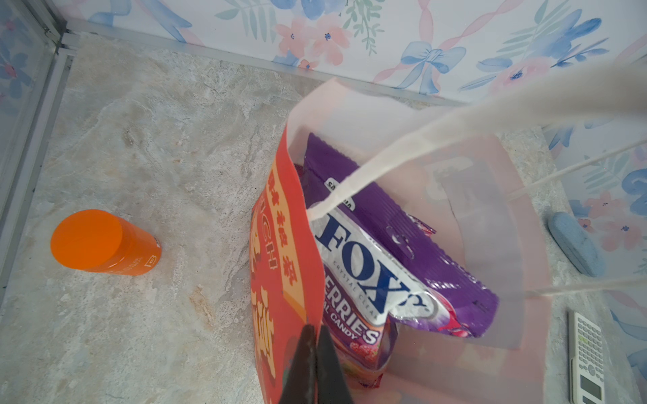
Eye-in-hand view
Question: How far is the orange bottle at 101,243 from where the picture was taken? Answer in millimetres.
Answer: 203

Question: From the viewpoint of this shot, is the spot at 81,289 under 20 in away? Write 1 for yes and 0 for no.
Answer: 1

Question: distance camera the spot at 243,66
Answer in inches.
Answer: 16.9

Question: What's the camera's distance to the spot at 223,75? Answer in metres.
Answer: 0.410

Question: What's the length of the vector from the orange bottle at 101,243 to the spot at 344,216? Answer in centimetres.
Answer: 22.3

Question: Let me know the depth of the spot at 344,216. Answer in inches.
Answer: 5.1

